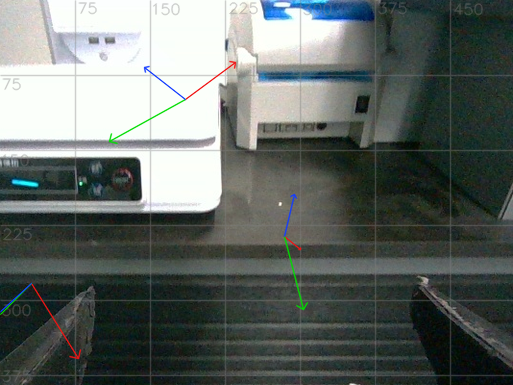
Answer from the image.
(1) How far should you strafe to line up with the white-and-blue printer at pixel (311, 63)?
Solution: Right: 9.8 cm.
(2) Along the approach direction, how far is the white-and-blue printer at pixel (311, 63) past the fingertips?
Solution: 38.9 cm.
